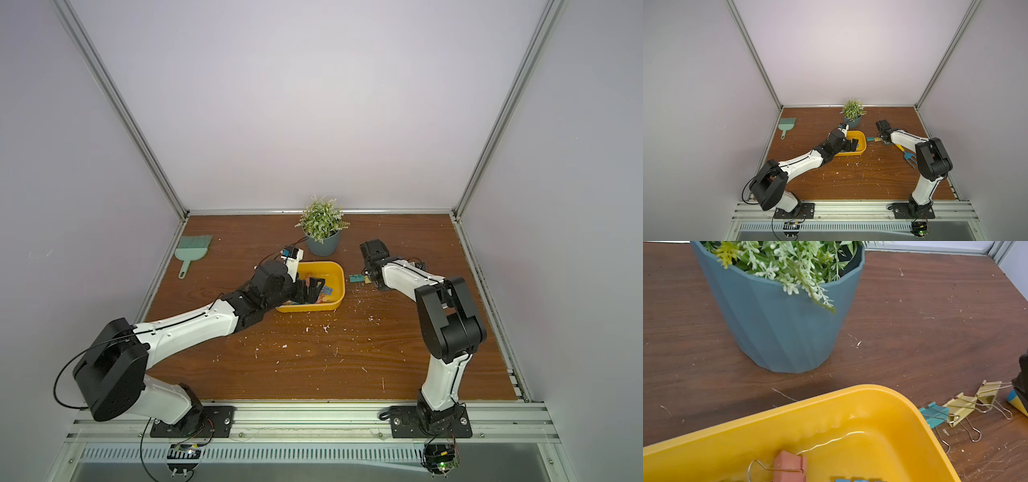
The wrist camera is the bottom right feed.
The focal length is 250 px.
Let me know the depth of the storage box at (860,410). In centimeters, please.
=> 24.3 cm.
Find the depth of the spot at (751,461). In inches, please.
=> 9.0 in.
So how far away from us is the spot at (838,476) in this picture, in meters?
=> 0.234 m.
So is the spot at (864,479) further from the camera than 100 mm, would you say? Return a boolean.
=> True
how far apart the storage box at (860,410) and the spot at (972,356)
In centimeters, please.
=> 23.6 cm.
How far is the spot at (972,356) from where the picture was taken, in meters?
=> 0.365 m.
